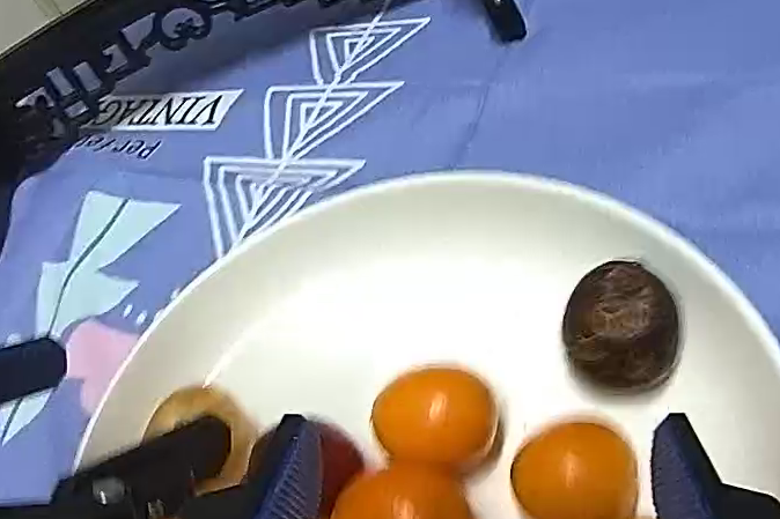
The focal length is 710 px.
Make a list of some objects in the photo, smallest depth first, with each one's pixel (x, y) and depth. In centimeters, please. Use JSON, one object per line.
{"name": "orange fruit", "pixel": [444, 417], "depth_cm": 20.8}
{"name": "dark brown mushroom", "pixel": [620, 326], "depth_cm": 21.7}

